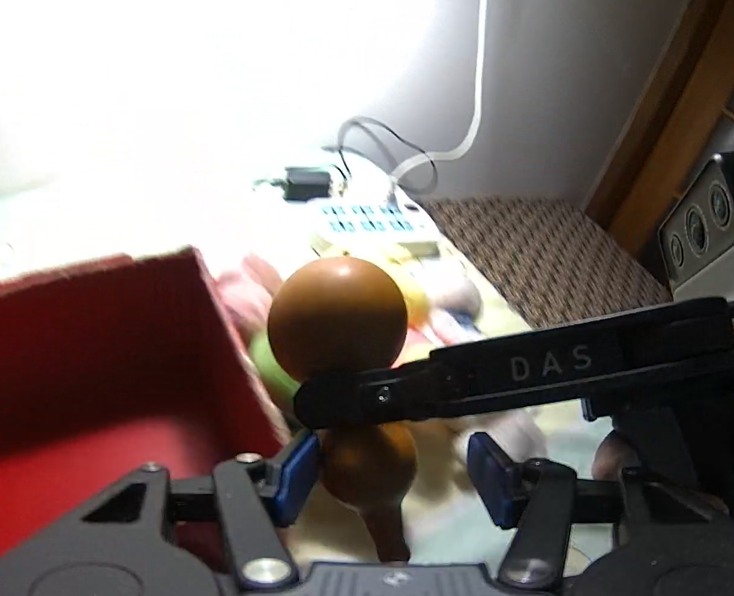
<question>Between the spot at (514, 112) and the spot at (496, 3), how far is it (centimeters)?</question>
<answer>approximately 29.7 cm</answer>
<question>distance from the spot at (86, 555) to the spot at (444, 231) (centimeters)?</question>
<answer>approximately 92.2 cm</answer>
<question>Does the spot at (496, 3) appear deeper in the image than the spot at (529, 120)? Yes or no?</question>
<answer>no</answer>
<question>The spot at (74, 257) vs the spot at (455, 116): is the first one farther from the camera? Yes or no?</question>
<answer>no</answer>
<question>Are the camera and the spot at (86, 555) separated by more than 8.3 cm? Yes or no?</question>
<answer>no</answer>
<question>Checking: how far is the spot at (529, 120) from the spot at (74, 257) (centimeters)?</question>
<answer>approximately 101.8 cm</answer>
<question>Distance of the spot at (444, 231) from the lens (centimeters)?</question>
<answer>approximately 93.2 cm</answer>
